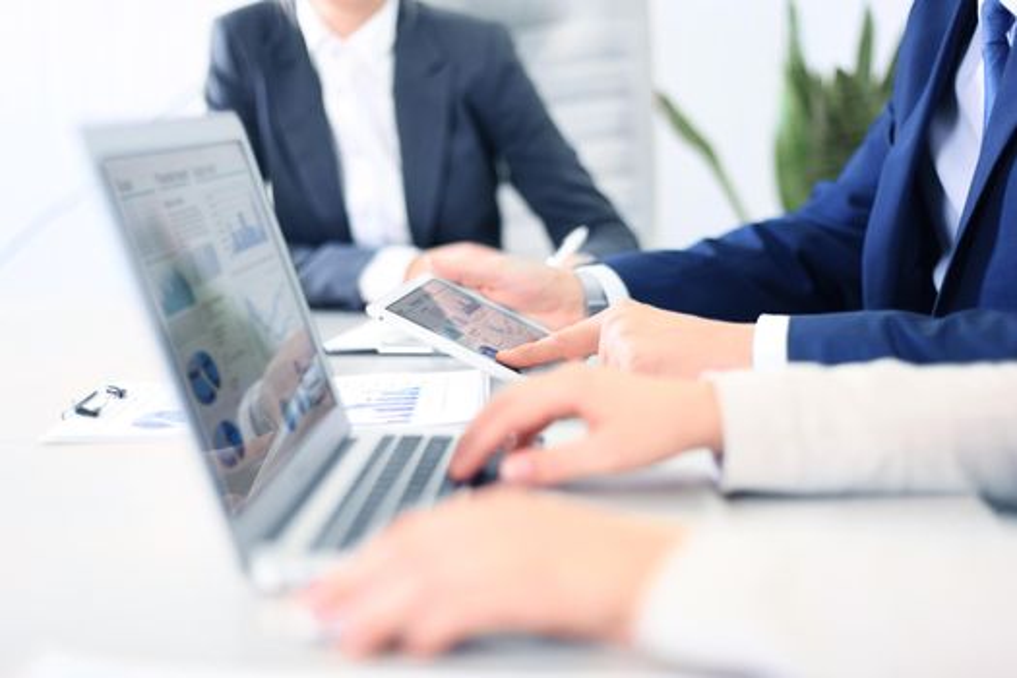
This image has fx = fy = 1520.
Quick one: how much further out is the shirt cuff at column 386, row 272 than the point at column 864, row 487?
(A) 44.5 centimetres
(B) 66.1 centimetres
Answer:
B
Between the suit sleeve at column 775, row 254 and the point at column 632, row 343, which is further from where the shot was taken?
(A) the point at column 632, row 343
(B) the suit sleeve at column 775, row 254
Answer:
B
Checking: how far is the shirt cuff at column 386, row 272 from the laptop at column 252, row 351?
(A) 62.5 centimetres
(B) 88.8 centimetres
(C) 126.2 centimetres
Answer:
A
